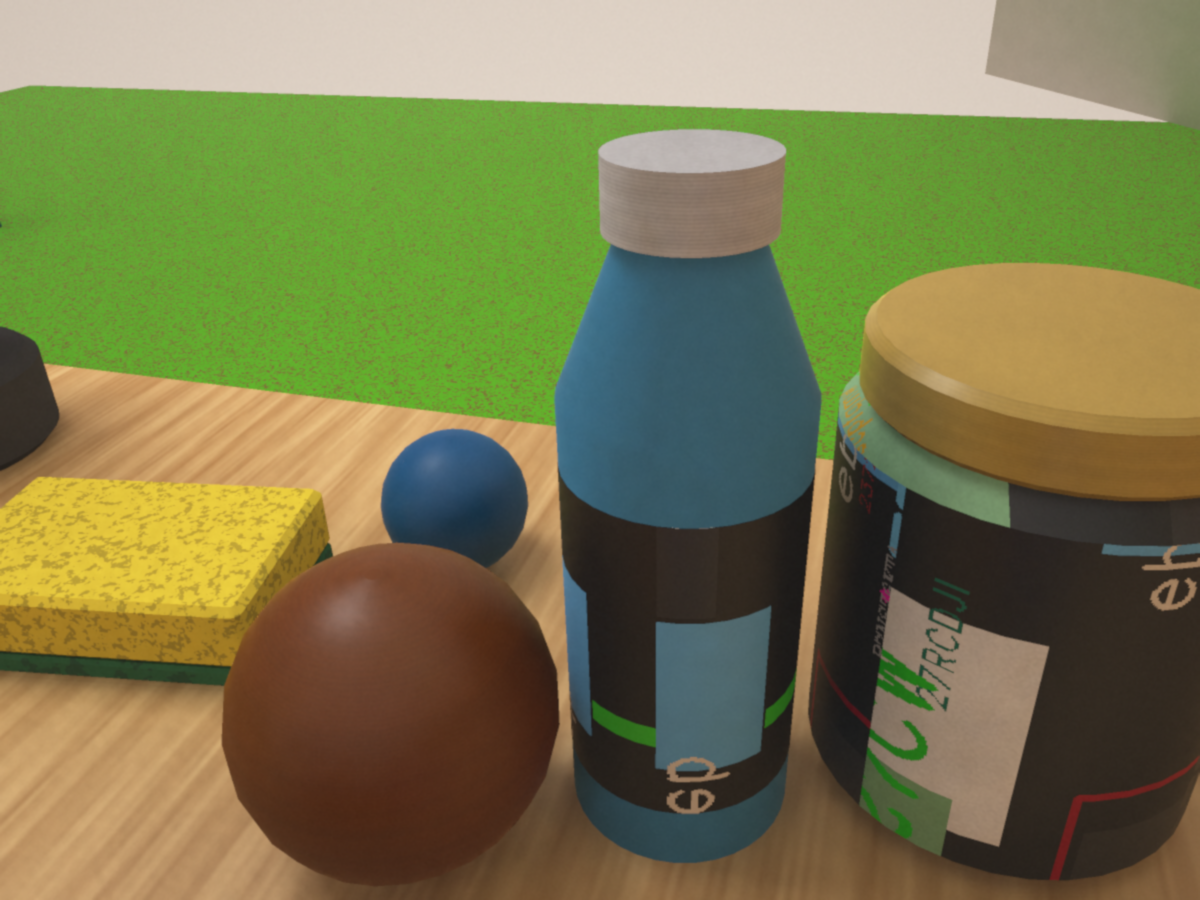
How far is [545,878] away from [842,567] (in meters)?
0.088

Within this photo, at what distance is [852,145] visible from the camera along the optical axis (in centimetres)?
376.8

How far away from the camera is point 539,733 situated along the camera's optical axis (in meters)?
0.190

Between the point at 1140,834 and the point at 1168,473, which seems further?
the point at 1140,834

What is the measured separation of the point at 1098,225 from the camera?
2.848 m

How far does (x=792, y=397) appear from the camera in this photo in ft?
0.547

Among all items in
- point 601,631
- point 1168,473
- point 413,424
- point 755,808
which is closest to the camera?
point 1168,473

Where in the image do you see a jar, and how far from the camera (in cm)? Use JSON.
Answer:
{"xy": [1017, 568], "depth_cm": 16.6}

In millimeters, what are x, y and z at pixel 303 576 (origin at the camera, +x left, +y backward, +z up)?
(58, -195, -25)

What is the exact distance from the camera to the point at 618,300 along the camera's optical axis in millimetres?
163

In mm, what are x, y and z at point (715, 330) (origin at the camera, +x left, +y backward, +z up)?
(-18, -159, 19)

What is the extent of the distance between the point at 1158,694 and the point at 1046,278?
0.084m

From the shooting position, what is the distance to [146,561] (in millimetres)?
265

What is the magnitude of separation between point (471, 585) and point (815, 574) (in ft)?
0.445

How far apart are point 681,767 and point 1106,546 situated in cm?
8.8

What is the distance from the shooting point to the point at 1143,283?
20.2 centimetres

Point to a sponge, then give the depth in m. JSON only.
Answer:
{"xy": [146, 574], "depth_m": 0.260}

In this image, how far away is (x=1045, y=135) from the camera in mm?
3833

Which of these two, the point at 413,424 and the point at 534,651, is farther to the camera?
the point at 413,424
